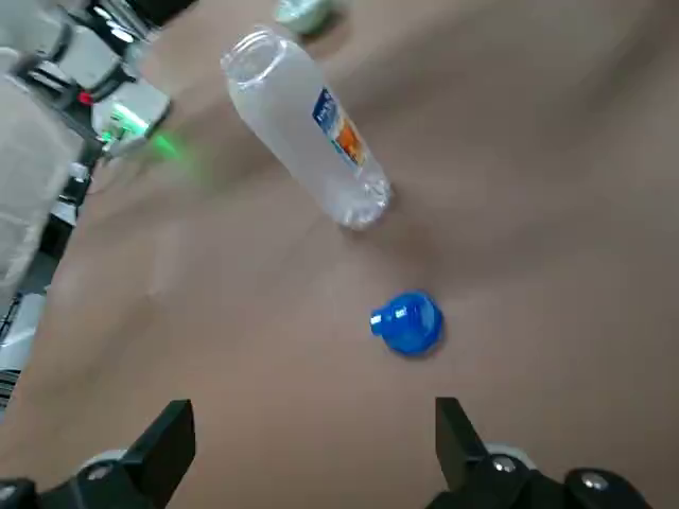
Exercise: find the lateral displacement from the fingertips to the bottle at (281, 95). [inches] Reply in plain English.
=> Compared with the fingertips, the bottle at (281, 95) sits off to the side by 1.8 inches to the left.
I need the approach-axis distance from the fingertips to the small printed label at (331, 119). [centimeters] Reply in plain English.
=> The fingertips would draw level with the small printed label at (331, 119) after a forward move of 27.7 centimeters.
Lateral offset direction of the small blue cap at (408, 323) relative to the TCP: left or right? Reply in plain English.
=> To reach the small blue cap at (408, 323), the hand has to go right.
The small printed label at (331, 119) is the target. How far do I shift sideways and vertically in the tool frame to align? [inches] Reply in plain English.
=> To line the gripper up with the small printed label at (331, 119) in its own frame, it should move 0.1 inches to the left and 6.4 inches up.
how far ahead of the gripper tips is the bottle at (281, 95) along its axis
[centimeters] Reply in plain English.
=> Along the gripper's pointing direction, the bottle at (281, 95) lies ahead of the fingertips by 23.8 centimeters.
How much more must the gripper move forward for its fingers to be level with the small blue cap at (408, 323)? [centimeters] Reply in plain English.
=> Looking down the gripper's axis, the fingertips are behind the small blue cap at (408, 323) by 24.1 centimeters.
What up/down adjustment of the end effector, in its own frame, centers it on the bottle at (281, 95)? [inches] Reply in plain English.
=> The up/down move of the end effector in its own frame that lines it up with the bottle at (281, 95) is 6.9 inches up.
